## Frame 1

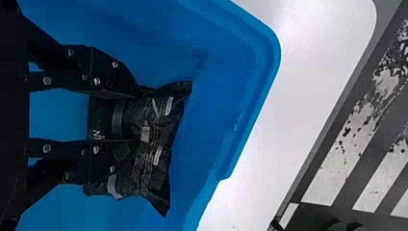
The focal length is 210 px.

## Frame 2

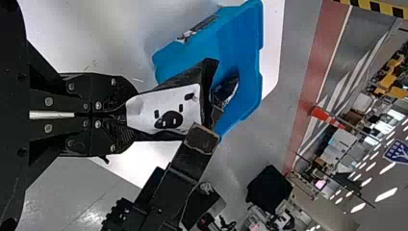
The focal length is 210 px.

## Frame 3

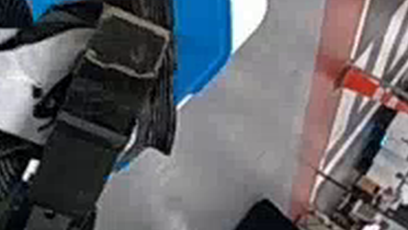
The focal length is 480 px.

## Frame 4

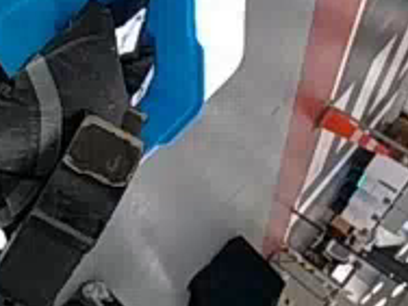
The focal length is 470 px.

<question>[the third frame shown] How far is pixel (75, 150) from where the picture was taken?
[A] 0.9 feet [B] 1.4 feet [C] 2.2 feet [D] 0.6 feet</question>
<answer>D</answer>
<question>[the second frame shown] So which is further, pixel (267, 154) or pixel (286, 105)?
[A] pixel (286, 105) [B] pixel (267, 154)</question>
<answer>B</answer>
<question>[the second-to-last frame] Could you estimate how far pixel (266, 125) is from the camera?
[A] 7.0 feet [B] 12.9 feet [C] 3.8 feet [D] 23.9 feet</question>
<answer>B</answer>
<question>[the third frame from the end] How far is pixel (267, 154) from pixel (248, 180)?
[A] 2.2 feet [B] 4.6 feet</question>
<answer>A</answer>
